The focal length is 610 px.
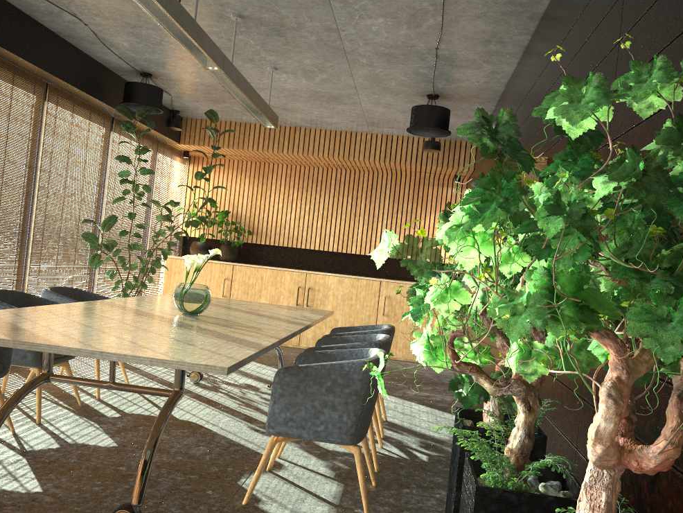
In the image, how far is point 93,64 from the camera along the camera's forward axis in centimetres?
711

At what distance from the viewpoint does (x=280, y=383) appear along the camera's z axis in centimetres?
354

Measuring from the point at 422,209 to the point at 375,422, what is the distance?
19.8 feet

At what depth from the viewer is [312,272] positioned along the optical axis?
10033 millimetres

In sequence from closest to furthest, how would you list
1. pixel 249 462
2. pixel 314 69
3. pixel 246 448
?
pixel 249 462
pixel 246 448
pixel 314 69

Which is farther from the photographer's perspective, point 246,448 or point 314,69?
point 314,69

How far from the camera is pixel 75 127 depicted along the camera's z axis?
7308 millimetres

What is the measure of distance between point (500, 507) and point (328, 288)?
8.34m

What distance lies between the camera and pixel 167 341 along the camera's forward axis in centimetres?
342

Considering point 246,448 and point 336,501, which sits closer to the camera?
point 336,501

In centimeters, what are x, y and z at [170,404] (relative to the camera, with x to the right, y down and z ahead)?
(-96, 83, 345)

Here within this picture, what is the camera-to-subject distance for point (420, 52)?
5.74 m

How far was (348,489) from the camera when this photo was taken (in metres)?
3.99

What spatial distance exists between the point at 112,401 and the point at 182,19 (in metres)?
3.41

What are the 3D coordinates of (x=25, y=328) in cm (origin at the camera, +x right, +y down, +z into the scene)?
(-171, 39, 334)

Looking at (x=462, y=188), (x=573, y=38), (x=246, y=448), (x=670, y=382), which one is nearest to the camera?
(x=670, y=382)

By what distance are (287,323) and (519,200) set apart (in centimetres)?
397

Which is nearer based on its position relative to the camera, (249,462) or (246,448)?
(249,462)

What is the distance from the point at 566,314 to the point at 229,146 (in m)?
9.02

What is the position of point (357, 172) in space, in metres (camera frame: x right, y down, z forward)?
(0.27, -1.45, 10.61)

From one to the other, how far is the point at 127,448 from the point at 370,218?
270 inches

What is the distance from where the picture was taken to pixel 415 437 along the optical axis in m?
5.42

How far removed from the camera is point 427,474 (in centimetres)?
446
